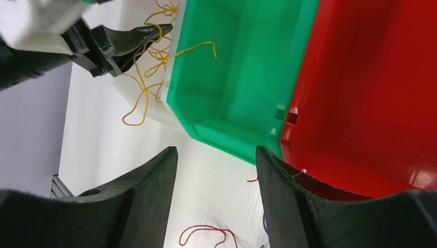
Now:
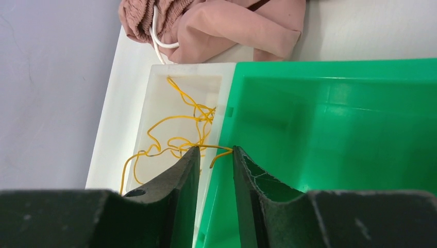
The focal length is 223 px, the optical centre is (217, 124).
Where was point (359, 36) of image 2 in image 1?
out of view
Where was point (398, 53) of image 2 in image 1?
out of view
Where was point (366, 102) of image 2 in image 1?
out of view
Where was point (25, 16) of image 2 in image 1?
out of view
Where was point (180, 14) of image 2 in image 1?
out of view
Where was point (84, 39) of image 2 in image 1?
out of view
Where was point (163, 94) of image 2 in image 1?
out of view
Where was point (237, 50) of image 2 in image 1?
out of view
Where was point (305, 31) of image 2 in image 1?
out of view
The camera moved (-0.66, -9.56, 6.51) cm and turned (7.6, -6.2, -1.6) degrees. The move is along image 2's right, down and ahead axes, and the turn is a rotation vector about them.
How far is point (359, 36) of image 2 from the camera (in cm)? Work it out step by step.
Same point in image 1: out of view, so can't triangulate
Estimated depth ≈ 17.4 cm
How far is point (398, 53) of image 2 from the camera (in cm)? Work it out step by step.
Same point in image 1: out of view, so can't triangulate
Estimated depth ≈ 15.6 cm
